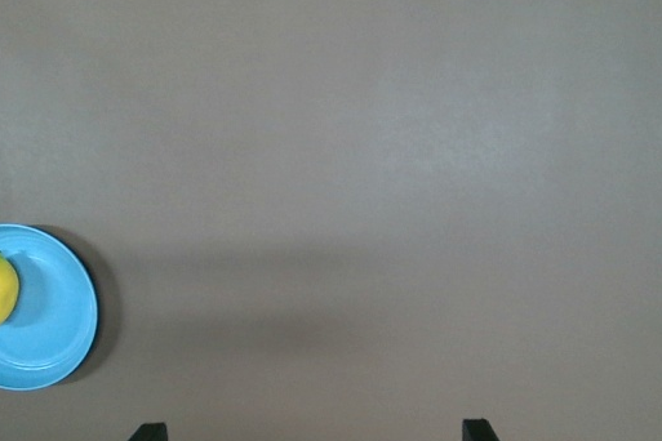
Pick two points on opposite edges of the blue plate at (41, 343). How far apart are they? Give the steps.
Physical size ≈ 19.6 cm
Opposite edges: (16, 225), (16, 390)
Size in the image = 390 - 225 = 165 px
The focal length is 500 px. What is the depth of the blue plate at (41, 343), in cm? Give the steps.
Depth = focal length * physical size / size in the image = 500 * 19.6 / 165 = 59.4 cm
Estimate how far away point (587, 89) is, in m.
0.544
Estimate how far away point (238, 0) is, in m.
0.550
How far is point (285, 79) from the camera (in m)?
0.557
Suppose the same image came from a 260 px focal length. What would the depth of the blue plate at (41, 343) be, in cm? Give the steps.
Depth = focal length * physical size / size in the image = 260 * 19.6 / 165 = 30.9 cm
